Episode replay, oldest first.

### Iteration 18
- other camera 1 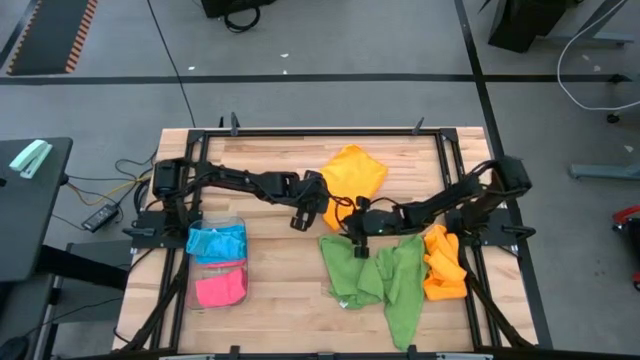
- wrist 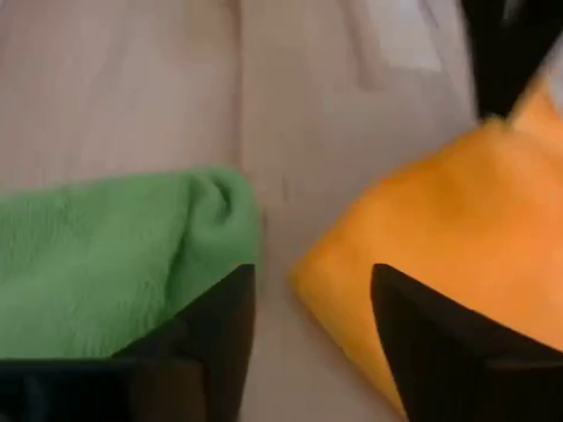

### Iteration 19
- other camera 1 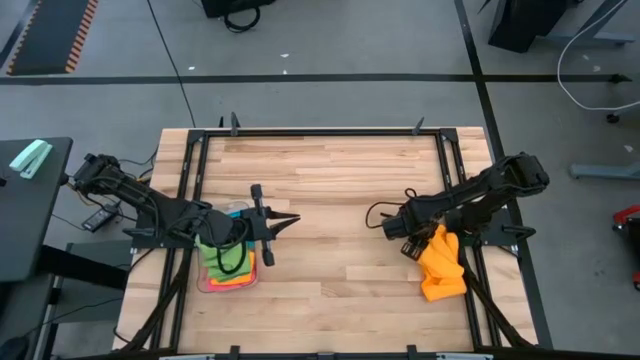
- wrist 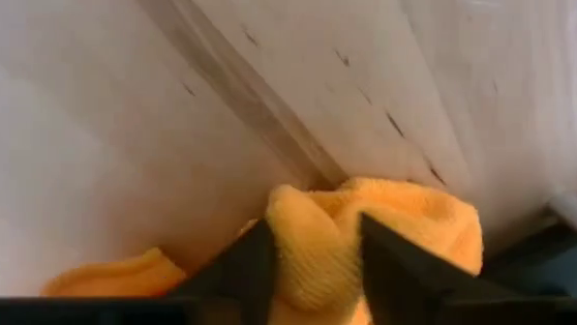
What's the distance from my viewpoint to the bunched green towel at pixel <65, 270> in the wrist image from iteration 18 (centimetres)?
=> 12.2
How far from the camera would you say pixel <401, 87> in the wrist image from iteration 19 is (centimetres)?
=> 10.0
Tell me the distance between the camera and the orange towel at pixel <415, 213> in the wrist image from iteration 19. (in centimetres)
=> 11.2
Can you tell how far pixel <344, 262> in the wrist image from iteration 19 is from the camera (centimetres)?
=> 9.5
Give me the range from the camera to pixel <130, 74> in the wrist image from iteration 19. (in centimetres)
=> 8.5
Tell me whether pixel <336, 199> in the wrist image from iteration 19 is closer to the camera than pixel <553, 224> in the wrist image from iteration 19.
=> yes
